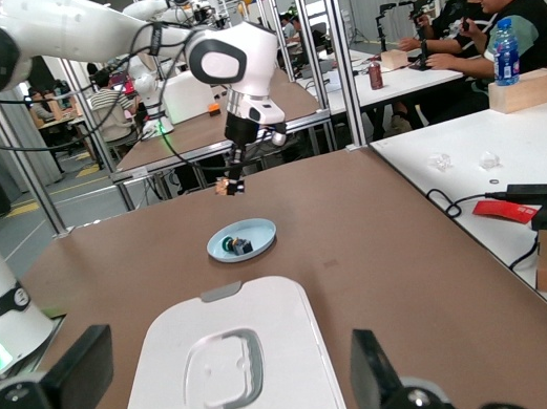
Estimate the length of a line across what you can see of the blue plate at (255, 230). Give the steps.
Actual size ≈ 18.5 cm
Edges: (208, 252), (275, 229)
Size in the image = √((275 − 208)² + (252 − 229)²) = 71 px
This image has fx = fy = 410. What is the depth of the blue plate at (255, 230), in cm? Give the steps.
Depth = focal length × actual size ÷ size in the image = 410 × 18.5 ÷ 71 = 106.8 cm
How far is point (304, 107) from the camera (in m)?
2.33
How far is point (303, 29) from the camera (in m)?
2.07
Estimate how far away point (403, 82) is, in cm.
231.6
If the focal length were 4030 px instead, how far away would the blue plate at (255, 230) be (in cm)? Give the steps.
Depth = focal length × actual size ÷ size in the image = 4030 × 18.5 ÷ 71 = 1050.1 cm
